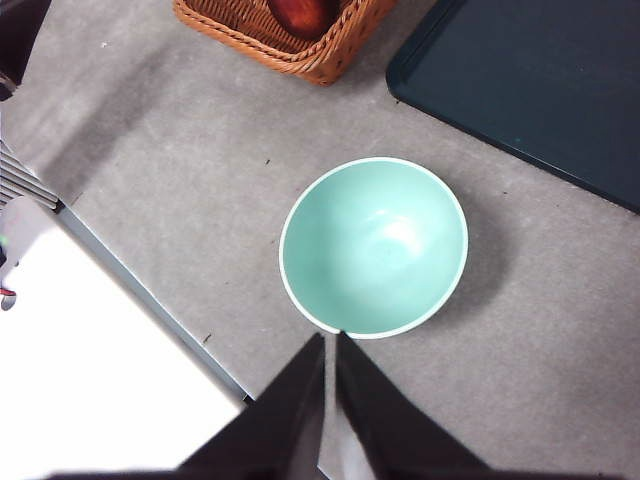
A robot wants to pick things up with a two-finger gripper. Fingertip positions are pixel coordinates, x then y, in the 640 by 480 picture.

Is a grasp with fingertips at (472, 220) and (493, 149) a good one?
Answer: No

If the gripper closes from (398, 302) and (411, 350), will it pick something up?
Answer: Yes

